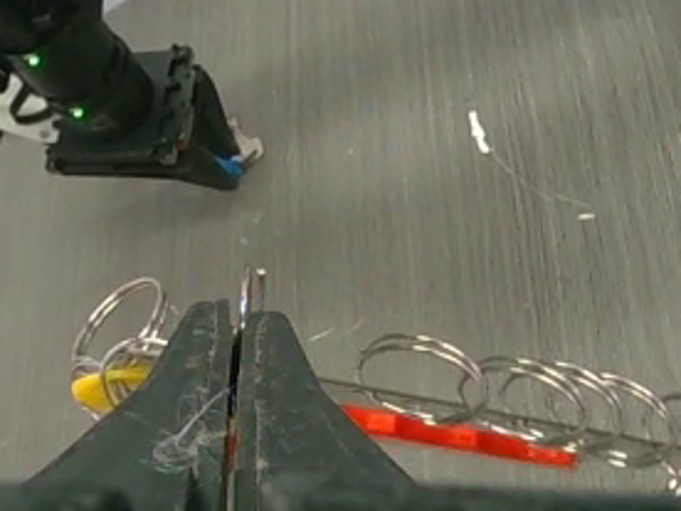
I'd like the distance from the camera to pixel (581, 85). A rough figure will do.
54 centimetres
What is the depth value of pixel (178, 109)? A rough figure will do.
59 centimetres
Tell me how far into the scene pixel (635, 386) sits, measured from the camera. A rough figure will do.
46 centimetres
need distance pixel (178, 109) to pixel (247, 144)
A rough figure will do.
10 centimetres
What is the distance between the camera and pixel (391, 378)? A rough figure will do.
54 centimetres
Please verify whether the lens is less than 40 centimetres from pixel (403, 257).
No
